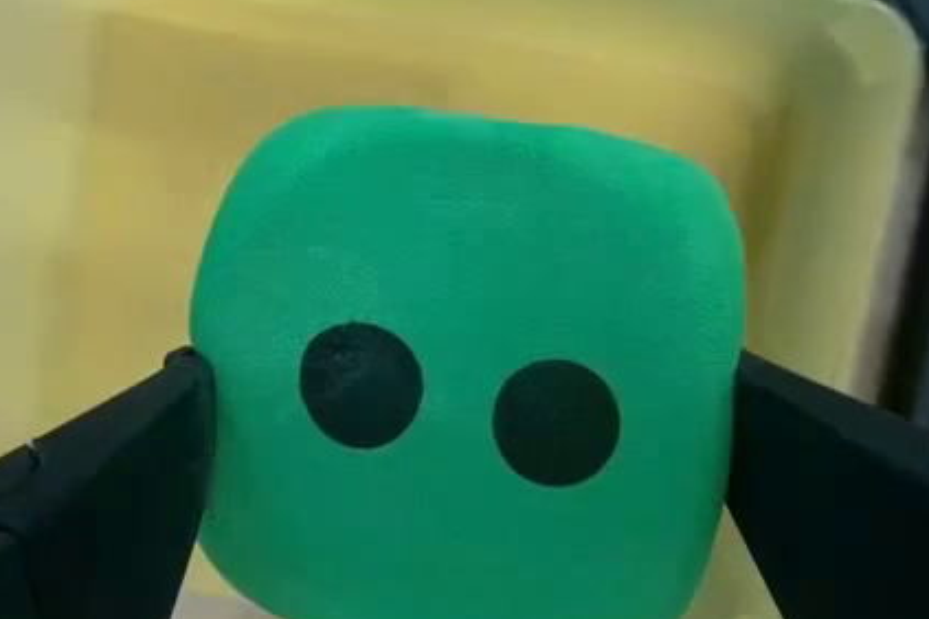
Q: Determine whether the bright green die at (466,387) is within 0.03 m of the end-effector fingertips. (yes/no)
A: yes
